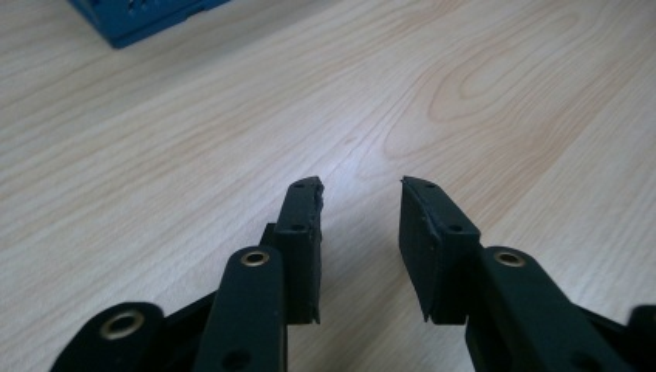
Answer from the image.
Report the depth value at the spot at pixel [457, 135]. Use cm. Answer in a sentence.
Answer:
The depth of the spot at pixel [457, 135] is 13.9 centimeters.
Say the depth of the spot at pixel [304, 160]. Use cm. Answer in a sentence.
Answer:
The range from the camera to the spot at pixel [304, 160] is 13.0 centimeters.
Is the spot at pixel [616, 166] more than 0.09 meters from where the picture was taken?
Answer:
Yes
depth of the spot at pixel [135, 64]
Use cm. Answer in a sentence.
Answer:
Relative to the camera, the spot at pixel [135, 64] sits at a depth of 15.5 centimeters.
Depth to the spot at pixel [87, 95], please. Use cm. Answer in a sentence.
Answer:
The spot at pixel [87, 95] lies at roughly 14.4 centimeters from the camera.
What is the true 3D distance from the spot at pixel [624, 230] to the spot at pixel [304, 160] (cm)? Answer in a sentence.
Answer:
The distance from the spot at pixel [624, 230] to the spot at pixel [304, 160] is 11.8 centimeters.
